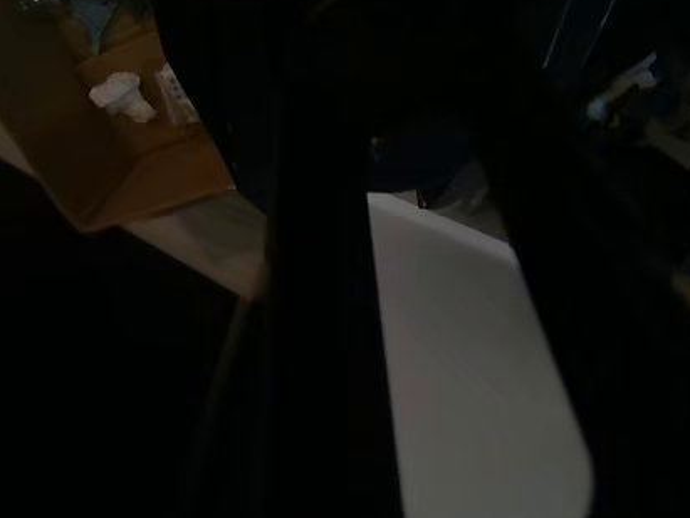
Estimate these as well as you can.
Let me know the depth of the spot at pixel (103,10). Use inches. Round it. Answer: I'd say 22 inches.
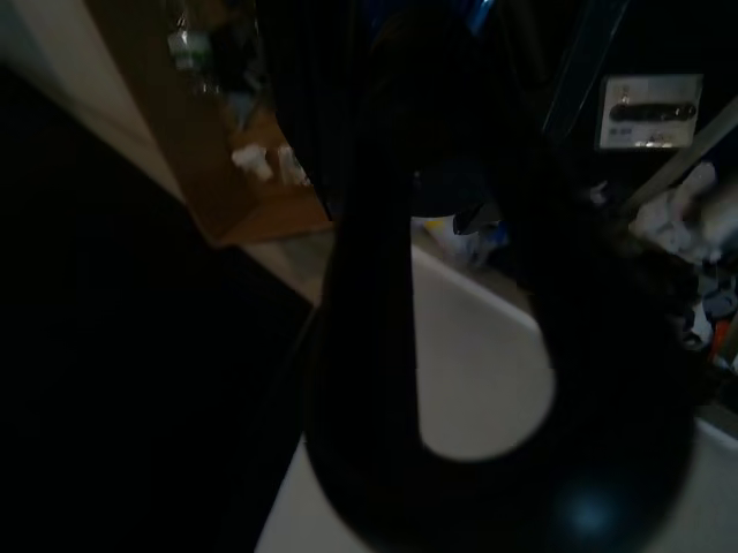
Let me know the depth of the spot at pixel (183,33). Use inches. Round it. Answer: I'd say 21 inches.
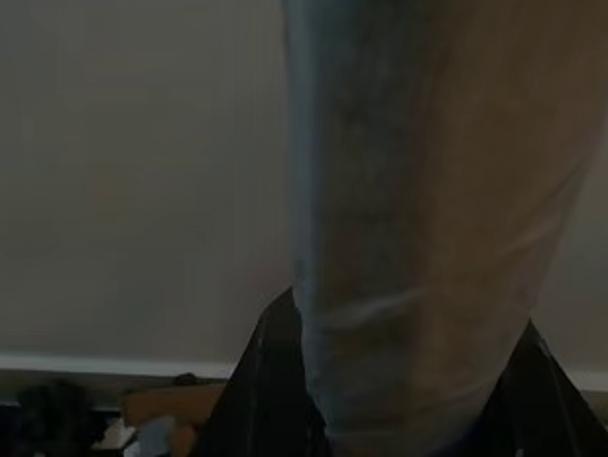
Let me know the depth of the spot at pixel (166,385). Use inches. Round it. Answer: I'd say 27 inches.
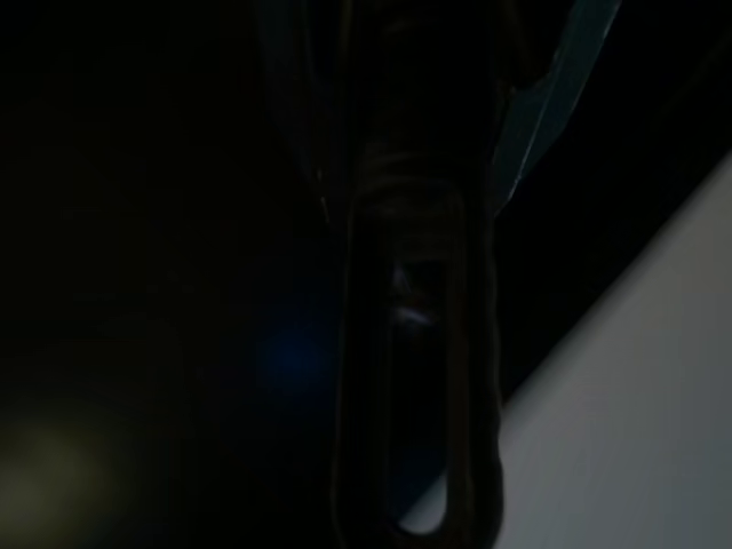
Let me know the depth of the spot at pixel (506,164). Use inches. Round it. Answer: I'd say 3 inches.
